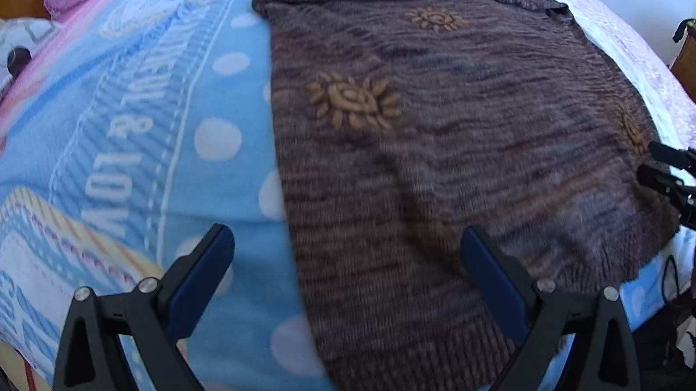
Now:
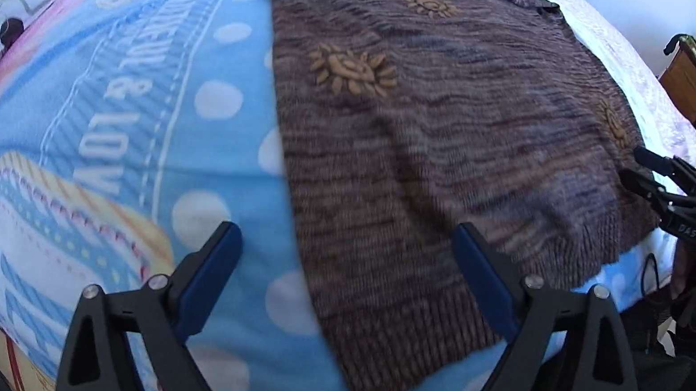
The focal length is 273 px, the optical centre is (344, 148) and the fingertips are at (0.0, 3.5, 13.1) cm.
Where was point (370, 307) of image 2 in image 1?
[375, 351]
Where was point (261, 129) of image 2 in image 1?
[260, 171]
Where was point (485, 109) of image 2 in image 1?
[496, 132]
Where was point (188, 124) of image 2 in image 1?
[189, 165]
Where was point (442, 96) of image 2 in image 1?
[450, 121]
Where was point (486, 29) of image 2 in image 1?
[495, 40]
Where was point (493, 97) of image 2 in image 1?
[505, 118]
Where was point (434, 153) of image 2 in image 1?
[442, 188]
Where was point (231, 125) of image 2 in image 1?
[230, 166]
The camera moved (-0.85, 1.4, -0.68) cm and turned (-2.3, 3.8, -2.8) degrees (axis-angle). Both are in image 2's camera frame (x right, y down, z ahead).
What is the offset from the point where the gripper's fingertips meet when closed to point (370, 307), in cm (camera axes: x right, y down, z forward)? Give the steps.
In image 1: (375, 351)
Lens distortion: too large to triangulate
Estimated depth ≈ 10.2 cm
Right of the camera ≈ 1.1 cm
Down from the camera ≈ 6.8 cm
From the fingertips = (right, down, depth) - fingertips = (1.1, 6.8, 10.2) - (0.0, 3.5, 13.1) = (1.1, 3.3, -2.9) cm
Between the fingers? no
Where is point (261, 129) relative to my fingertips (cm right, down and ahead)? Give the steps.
In image 1: (260, 171)
Lens distortion: small
Corrected for the turn = (260, 171) rotated by (2.3, -3.8, 2.8) degrees = (239, 156)
Parallax in y = 156 - 129 = 27 px
Pixels from centre = 156 - 148 = 8 px
Depth = (focal length × move down - pixels from centre × move ahead) / parallax = (273 × 1.4 - 8 × (-0.68)) / 27 = (382.2 - (-5.44)) / 27 = 387.64 / 27 = 14.4 cm
Right of the camera ≈ -4.5 cm
Down from the camera ≈ -1.0 cm
From the fingertips = (right, down, depth) - fingertips = (-4.5, -1.0, 14.4) - (0.0, 3.5, 13.1) = (-4.5, -4.5, 1.3) cm
Between the fingers? no
